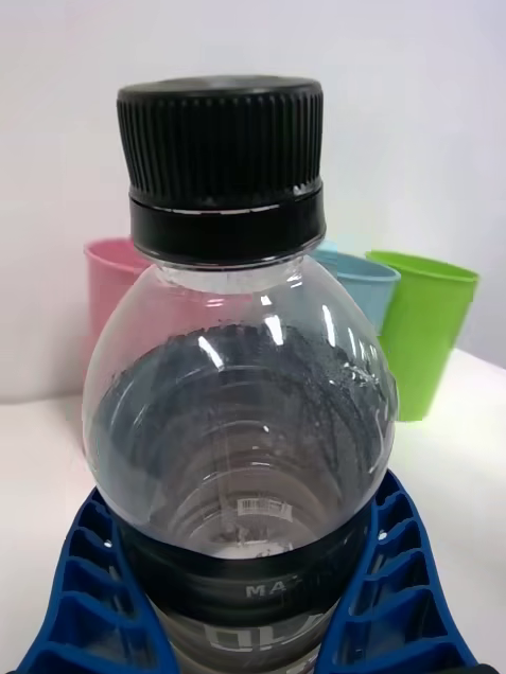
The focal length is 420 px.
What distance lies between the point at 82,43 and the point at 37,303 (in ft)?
0.901

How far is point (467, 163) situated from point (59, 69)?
27.32 inches

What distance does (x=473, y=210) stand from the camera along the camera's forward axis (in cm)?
83.6

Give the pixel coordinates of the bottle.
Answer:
(237, 422)

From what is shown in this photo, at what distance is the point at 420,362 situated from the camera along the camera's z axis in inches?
22.92

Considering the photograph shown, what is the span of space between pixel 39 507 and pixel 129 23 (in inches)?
19.06

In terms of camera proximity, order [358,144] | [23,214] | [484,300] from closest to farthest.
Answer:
1. [23,214]
2. [358,144]
3. [484,300]

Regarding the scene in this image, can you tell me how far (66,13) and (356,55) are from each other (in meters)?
0.374

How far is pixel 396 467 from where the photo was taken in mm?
512

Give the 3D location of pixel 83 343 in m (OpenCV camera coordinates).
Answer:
(-0.216, 0.009, 0.529)

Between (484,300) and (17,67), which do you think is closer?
(17,67)

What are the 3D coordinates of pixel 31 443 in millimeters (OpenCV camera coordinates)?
(-241, 116, 450)

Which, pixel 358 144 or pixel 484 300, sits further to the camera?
pixel 484 300

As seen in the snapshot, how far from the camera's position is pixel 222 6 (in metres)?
0.463

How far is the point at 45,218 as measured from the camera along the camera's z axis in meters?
0.452

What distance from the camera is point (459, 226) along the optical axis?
83.1cm

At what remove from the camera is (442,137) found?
0.713 meters

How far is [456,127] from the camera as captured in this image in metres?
0.720
